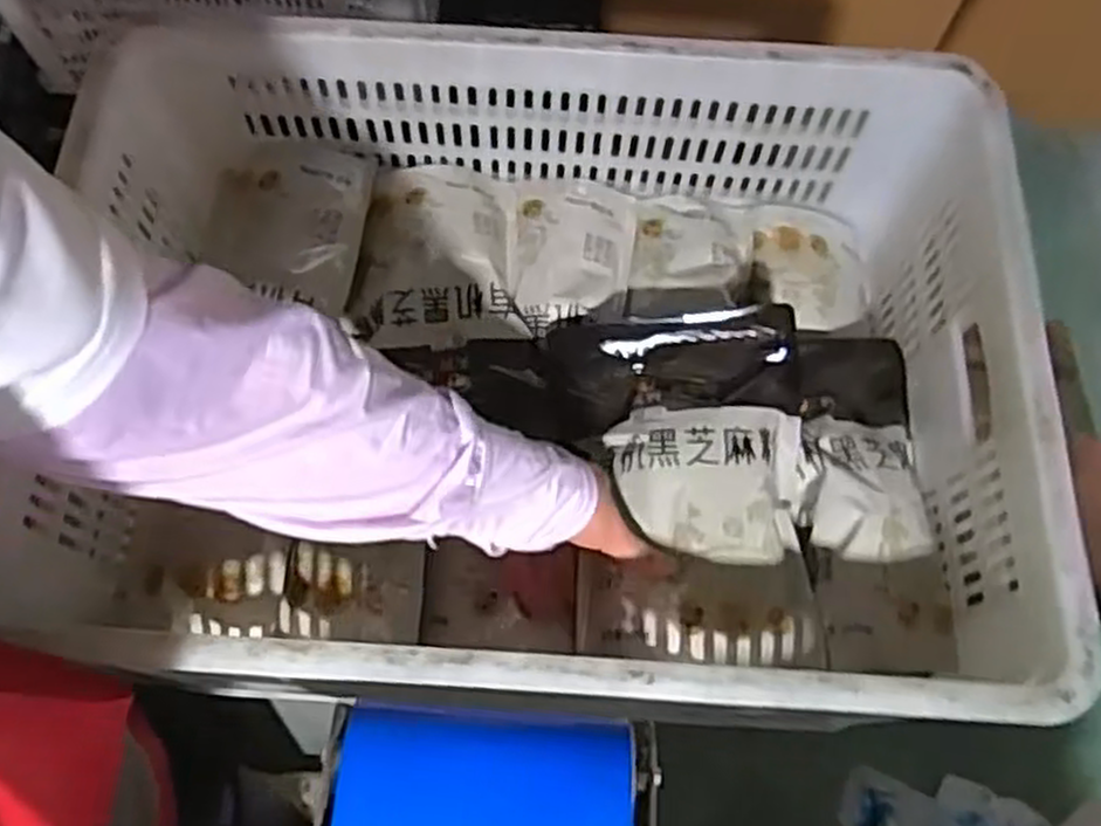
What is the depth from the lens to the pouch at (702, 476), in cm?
60.8
